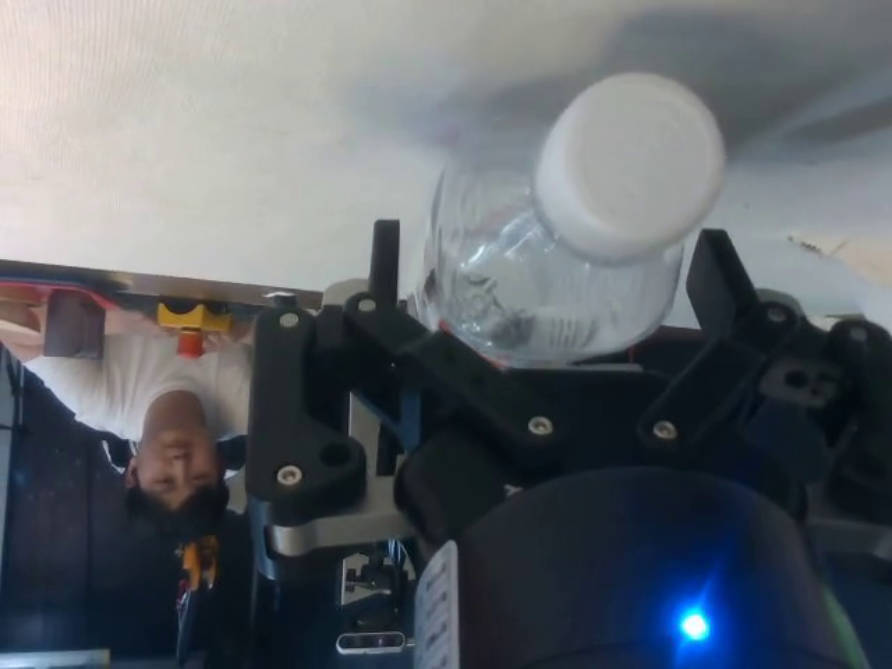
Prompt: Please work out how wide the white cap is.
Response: roughly 0.034m

